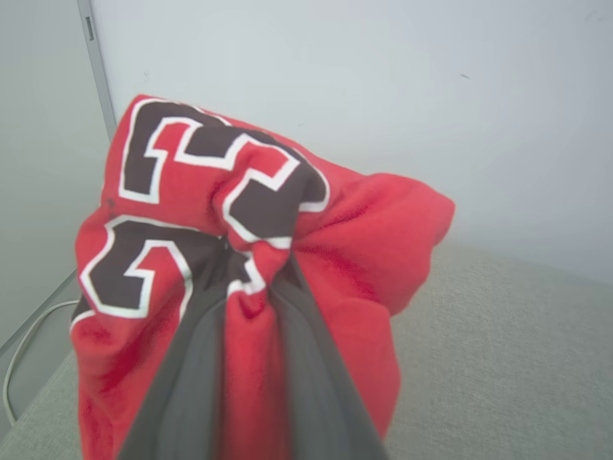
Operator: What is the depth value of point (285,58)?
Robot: about 19.0 inches
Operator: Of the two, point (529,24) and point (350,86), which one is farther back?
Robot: point (350,86)
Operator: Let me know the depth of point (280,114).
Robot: about 21.3 inches
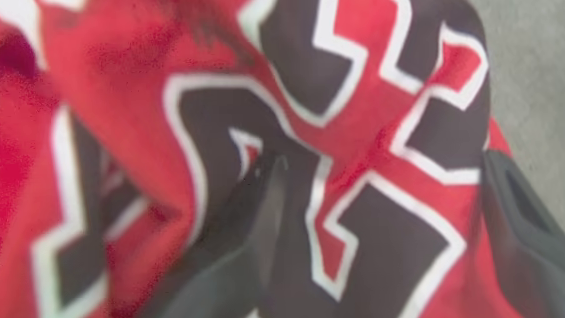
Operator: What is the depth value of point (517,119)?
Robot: about 7.1 inches
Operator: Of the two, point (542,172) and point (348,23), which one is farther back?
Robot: point (542,172)
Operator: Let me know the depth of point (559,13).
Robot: about 8.4 inches
